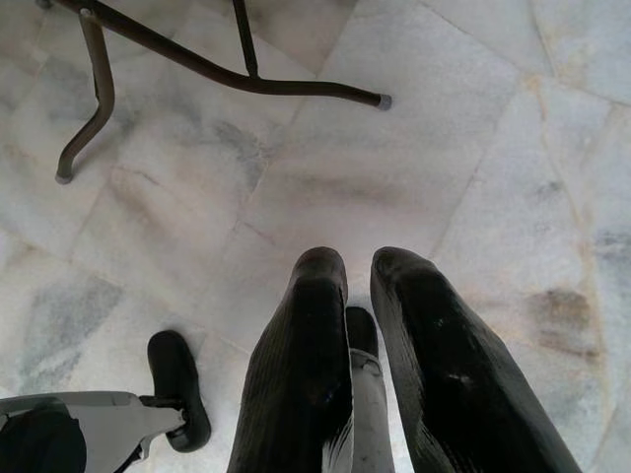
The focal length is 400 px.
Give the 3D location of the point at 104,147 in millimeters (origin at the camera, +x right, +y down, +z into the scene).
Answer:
(-419, -166, 780)

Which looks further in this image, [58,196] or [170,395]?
[58,196]

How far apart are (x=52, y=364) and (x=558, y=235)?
90.0cm

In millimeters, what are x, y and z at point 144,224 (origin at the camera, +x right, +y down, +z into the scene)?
(-318, -13, 733)

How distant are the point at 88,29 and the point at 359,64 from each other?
0.451 m

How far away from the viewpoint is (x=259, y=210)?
27.76 inches

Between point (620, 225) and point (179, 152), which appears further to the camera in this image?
point (179, 152)

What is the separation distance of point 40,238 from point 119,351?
0.919 ft

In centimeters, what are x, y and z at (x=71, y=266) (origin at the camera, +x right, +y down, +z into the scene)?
(-45.9, 6.6, 74.0)

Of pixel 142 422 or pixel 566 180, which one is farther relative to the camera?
pixel 566 180

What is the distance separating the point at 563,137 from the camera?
664 mm

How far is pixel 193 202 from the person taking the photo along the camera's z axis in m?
0.726

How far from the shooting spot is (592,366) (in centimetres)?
59.9

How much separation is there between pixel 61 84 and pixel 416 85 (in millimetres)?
733

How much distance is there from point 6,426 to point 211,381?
1.195 feet

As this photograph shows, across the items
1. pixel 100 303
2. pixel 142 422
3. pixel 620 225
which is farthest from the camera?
pixel 100 303

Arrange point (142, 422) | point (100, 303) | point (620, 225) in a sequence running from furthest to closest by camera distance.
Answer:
point (100, 303), point (620, 225), point (142, 422)

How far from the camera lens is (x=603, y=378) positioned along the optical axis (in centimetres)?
59.3

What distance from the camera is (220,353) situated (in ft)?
2.186

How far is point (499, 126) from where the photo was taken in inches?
26.78

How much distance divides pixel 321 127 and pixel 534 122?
366 millimetres

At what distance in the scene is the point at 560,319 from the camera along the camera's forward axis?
2.017 ft

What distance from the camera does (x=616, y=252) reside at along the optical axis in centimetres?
62.0
